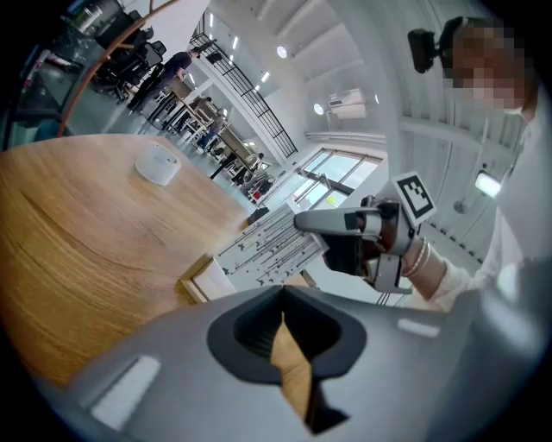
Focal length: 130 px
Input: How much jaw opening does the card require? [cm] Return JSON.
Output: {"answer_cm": 11.4}
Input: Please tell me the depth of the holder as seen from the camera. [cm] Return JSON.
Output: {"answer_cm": 15.2}
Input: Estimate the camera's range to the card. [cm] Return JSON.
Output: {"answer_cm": 16.9}
